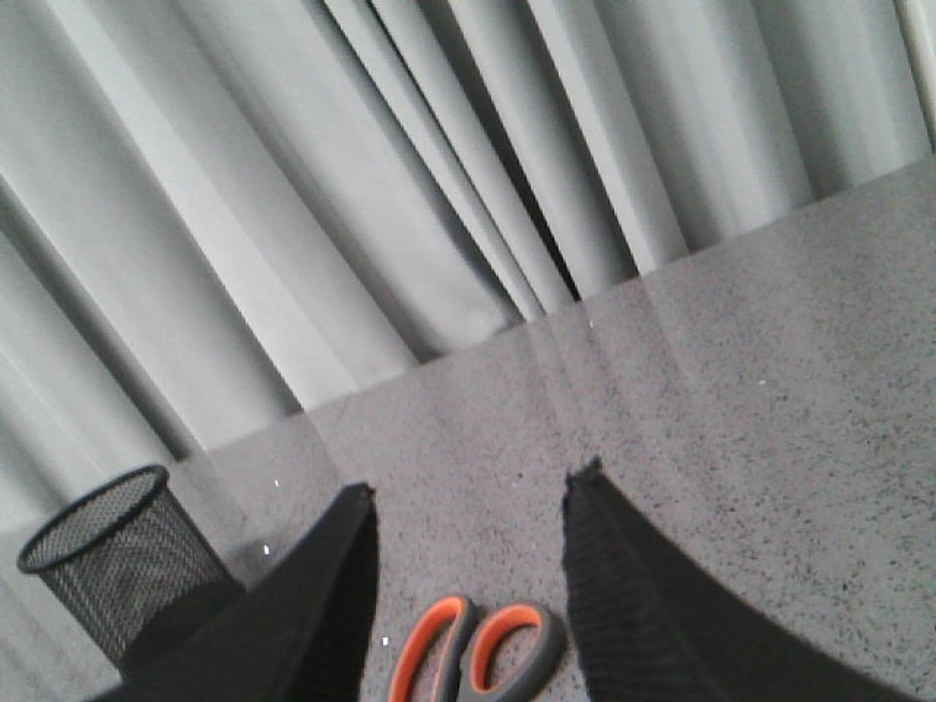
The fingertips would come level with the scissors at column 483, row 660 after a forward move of 0.14m.
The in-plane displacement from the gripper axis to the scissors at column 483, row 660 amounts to 0.01m right and 0.17m down.
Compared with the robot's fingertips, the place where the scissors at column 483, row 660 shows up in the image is lower.
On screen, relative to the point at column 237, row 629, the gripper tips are higher.
